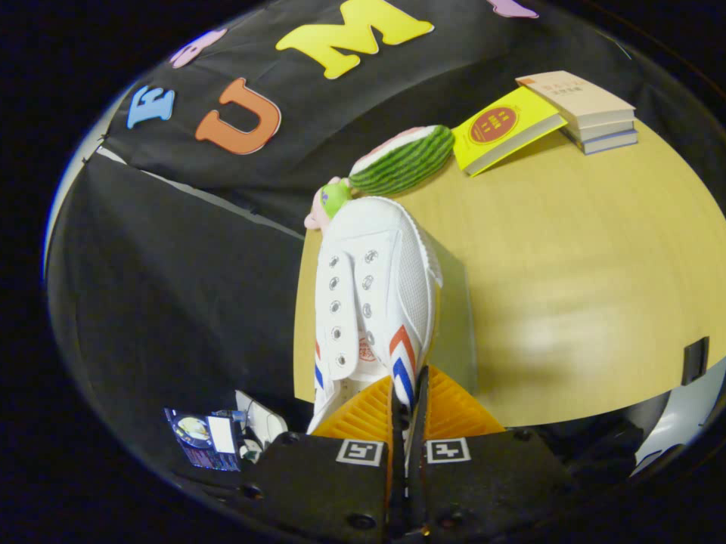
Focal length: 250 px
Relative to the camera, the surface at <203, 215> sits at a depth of 24.0 inches.
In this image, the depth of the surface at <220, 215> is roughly 25.5 inches.
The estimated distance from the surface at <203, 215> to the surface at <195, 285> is 9.1 inches.
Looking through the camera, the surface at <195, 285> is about 24.0 inches away.
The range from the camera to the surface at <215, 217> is 25.2 inches.
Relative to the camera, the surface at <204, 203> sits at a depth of 23.8 inches.
